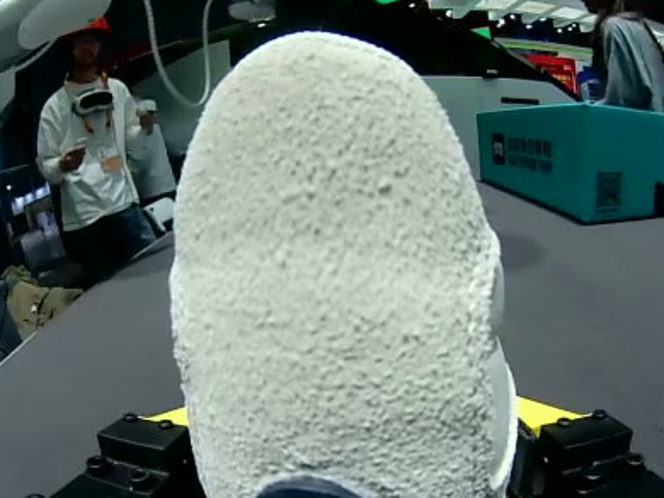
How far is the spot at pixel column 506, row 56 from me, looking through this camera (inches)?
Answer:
Maybe 90.1 inches.
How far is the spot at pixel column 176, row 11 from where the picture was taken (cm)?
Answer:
It's about 291.4 centimetres away.
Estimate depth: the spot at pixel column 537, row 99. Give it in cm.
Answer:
Maybe 233.3 centimetres.
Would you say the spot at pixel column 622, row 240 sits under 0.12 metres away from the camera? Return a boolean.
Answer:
false
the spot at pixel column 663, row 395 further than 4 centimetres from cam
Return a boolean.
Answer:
true
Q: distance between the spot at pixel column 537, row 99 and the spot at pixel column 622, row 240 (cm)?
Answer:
Straight line: 270.2 centimetres.
